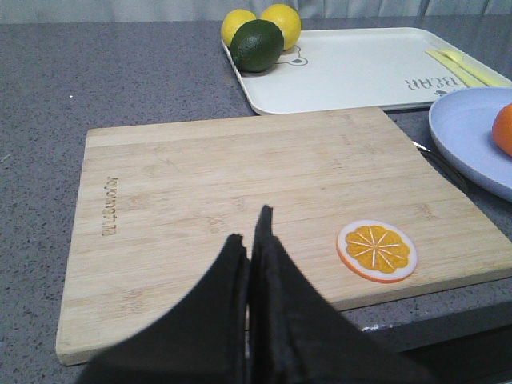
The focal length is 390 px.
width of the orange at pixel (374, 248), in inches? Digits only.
2.3

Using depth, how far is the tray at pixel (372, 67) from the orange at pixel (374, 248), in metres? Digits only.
0.386

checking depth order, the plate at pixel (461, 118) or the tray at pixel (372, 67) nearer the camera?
plate

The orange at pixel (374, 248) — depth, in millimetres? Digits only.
293

